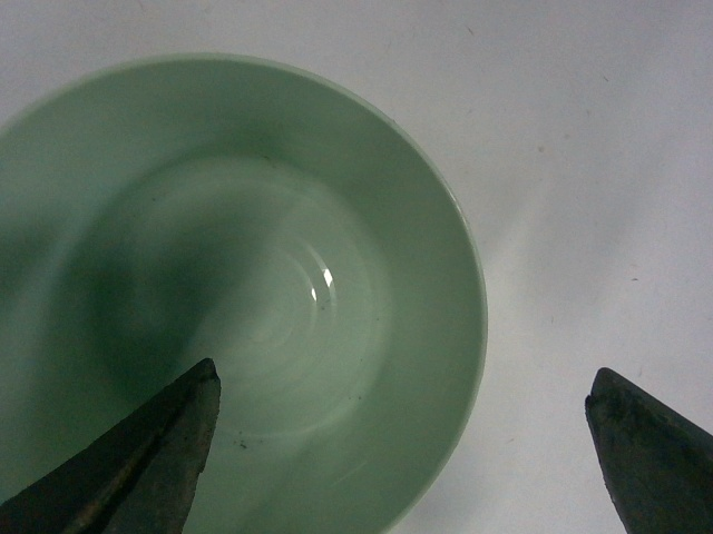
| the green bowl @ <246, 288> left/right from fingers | 1.9 inches to the left |
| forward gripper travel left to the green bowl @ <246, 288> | 1.7 inches |
